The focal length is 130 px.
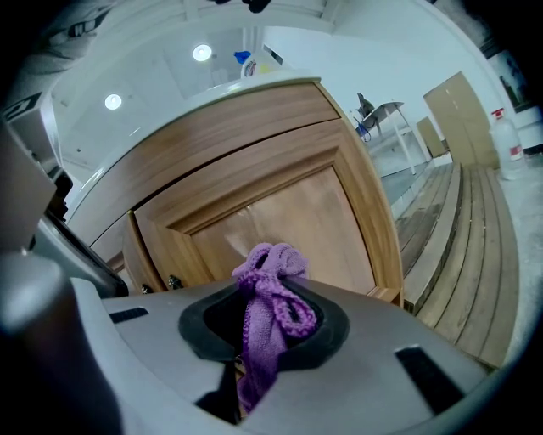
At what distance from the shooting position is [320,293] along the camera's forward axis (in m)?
0.065

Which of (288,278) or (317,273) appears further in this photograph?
(317,273)

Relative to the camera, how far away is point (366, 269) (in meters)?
0.136

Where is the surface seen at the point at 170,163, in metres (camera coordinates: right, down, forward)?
(-0.100, -0.050, 0.106)

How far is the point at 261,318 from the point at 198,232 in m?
0.092

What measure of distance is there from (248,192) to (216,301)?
0.292ft

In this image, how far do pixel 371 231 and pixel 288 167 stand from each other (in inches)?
4.96

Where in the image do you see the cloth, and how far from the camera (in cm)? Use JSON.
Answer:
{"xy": [269, 302], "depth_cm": 6.8}

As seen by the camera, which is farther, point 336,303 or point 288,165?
point 288,165

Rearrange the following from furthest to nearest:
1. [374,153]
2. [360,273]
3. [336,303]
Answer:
[374,153], [360,273], [336,303]

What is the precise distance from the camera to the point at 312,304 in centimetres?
5.8

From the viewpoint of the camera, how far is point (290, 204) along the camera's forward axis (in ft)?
0.414

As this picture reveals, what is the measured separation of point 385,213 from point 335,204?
0.078 m

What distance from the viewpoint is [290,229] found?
0.125 m

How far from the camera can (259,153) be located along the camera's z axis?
118 mm

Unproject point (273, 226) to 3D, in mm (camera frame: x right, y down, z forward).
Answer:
(4, 13, 123)

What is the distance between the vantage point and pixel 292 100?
0.419 ft

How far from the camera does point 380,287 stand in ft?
0.440
